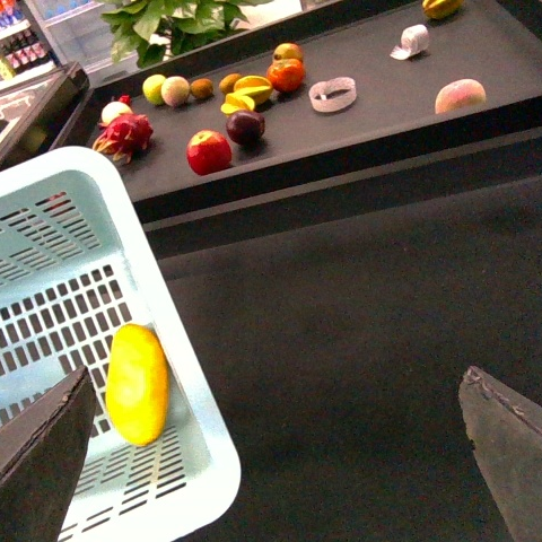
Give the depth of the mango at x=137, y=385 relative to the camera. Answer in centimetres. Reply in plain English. The mango at x=137, y=385 is at a depth of 43.4 centimetres.
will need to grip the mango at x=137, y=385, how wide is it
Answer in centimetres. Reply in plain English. Measured across, the mango at x=137, y=385 comes to 6.1 centimetres.
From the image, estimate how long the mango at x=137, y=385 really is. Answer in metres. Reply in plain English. The length of the mango at x=137, y=385 is about 0.118 metres.
